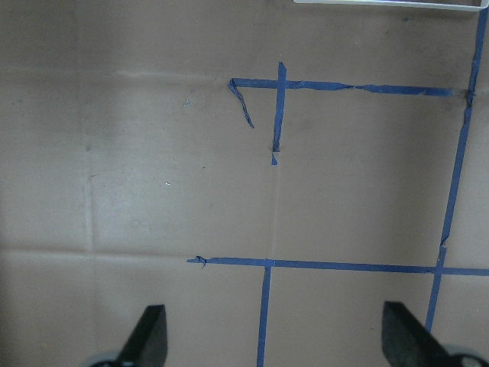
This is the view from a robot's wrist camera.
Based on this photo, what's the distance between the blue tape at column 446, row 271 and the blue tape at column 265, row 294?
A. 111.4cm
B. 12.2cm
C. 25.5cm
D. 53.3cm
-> C. 25.5cm
